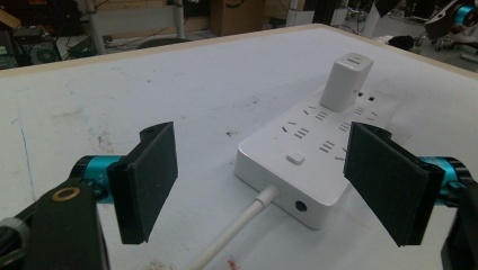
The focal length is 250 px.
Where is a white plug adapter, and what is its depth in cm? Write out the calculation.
Location: (351, 69)
Edge pixels: (331, 110), (358, 54)
Size in pixels = √((358 − 331)² + (110 − 54)²) = 62 px
Actual size ≈ 6.2 cm
Distance from the camera = focal length × actual size ÷ size in pixels = 250 × 6.2 ÷ 62 = 25.0 cm
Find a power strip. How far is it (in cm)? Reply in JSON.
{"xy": [291, 156], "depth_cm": 19.3}
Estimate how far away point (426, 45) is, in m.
2.937
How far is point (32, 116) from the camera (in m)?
0.256
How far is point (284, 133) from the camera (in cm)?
22.1
